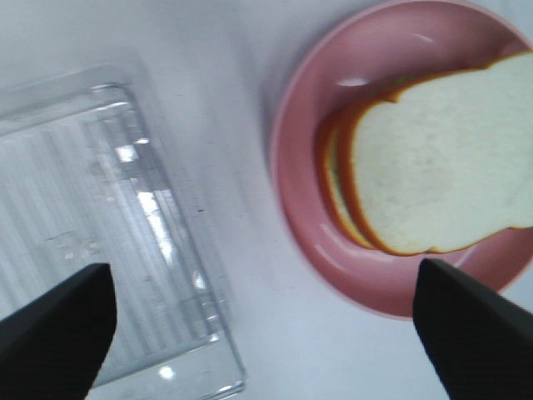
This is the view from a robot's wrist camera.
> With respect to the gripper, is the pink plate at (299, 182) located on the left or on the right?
right
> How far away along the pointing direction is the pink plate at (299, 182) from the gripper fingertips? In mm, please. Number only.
152
